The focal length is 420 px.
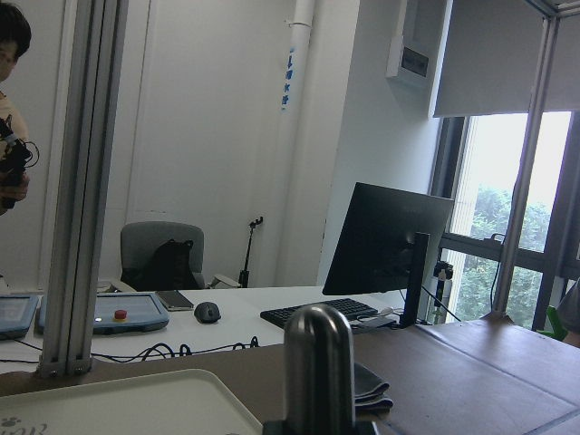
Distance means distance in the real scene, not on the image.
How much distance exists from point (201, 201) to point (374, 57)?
141.1cm

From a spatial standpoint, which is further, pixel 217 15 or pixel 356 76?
pixel 217 15

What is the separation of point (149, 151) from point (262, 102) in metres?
0.864

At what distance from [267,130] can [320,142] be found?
0.511 meters

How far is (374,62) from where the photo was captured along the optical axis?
8.284 ft

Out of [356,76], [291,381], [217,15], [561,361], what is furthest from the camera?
[217,15]

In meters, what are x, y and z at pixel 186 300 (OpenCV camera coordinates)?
(-0.330, 0.255, 1.334)

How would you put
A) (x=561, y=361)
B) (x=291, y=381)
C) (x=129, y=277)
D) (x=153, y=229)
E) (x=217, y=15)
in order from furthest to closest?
(x=217, y=15) → (x=153, y=229) → (x=129, y=277) → (x=561, y=361) → (x=291, y=381)

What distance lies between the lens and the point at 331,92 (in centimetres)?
251.2

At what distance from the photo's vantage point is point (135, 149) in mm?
2491

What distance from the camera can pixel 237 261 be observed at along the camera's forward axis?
3.032m

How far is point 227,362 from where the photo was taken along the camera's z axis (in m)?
0.733

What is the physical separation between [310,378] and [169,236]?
2.060 metres

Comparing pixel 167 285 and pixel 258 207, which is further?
pixel 258 207

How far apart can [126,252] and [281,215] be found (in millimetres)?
1100

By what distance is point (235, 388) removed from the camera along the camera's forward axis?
652 millimetres

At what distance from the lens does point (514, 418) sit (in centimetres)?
68.6

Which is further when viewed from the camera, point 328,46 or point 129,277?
point 328,46

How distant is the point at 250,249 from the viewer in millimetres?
3036

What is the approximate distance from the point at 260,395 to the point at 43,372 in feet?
1.019

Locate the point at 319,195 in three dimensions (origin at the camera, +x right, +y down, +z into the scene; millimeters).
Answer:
(175, -150, 2553)

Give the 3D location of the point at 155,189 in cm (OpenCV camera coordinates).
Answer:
(-83.4, -18.6, 260.3)

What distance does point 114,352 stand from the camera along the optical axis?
93.1 centimetres
